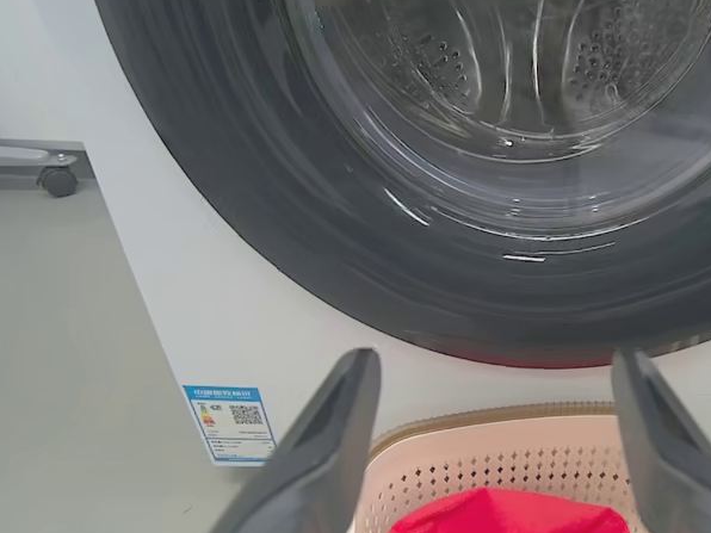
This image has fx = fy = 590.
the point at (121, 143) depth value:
437 mm
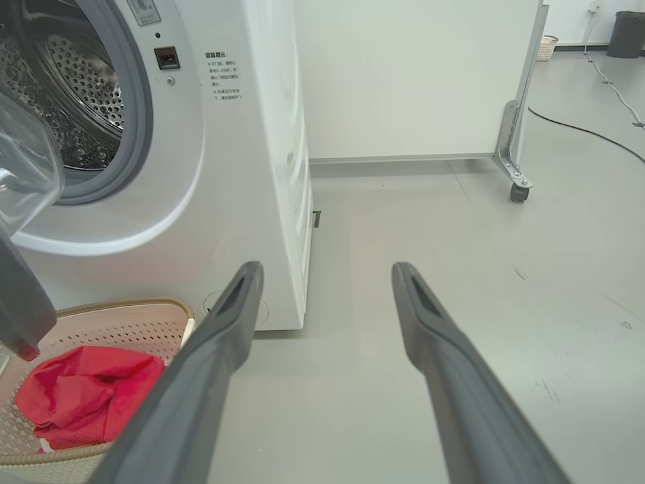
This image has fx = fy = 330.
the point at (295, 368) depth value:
560 mm
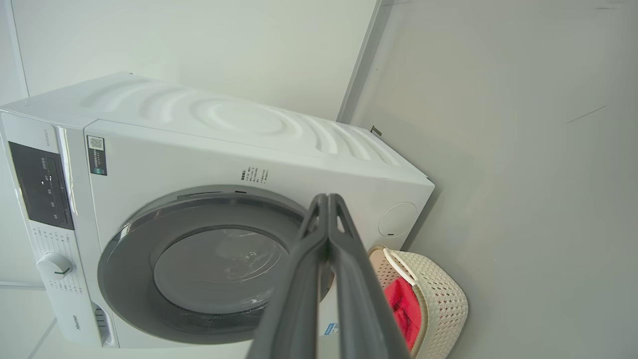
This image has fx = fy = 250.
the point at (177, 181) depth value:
342 mm
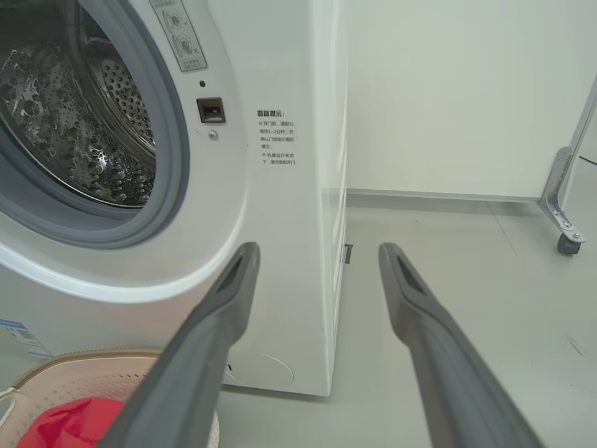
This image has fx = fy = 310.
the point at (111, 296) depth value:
421 mm
